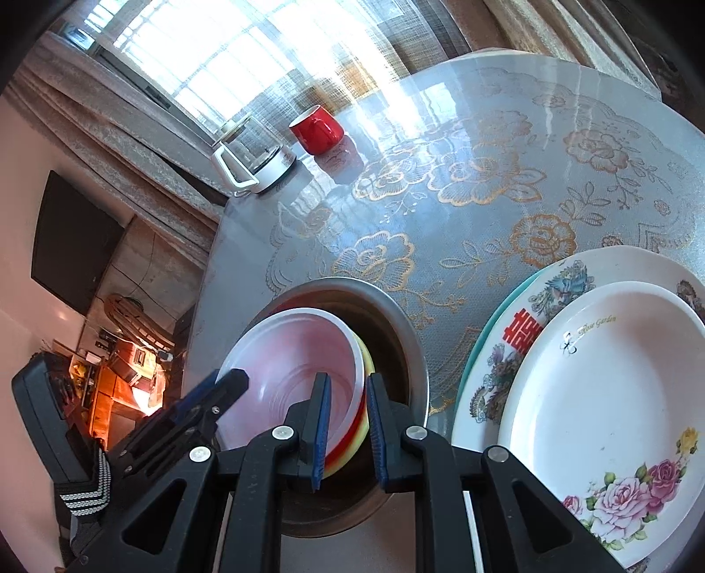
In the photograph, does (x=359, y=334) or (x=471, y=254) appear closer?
(x=359, y=334)

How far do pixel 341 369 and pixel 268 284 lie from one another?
0.213 meters

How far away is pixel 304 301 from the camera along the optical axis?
0.203 metres

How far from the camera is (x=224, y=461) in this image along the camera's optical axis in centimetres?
6.8

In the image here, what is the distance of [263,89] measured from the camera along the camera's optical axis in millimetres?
911

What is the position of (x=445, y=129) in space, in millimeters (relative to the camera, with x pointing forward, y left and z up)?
(307, -140, 252)

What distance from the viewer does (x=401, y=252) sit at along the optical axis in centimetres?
24.2

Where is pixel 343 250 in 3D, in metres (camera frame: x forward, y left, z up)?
(0.289, 0.004, 0.061)

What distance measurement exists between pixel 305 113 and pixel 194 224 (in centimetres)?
79.9

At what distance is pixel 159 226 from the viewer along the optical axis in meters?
0.934

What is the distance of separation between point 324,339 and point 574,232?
0.209 meters

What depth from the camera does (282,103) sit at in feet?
2.429

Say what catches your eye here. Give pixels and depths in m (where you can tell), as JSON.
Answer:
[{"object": "yellow bowl", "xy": [357, 439], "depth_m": 0.128}, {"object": "red mug", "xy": [317, 125], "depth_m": 0.425}, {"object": "glass kettle", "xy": [255, 154]}, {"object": "white bowl", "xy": [290, 361], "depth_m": 0.187}, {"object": "steel bowl", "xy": [396, 318], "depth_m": 0.147}, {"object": "table", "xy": [484, 132], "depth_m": 0.261}]

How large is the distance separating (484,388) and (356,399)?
6.4 centimetres

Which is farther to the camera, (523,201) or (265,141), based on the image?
(265,141)

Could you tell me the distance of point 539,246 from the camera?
0.166 metres

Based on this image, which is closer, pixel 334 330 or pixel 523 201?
pixel 334 330

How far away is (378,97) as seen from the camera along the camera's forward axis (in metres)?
0.536
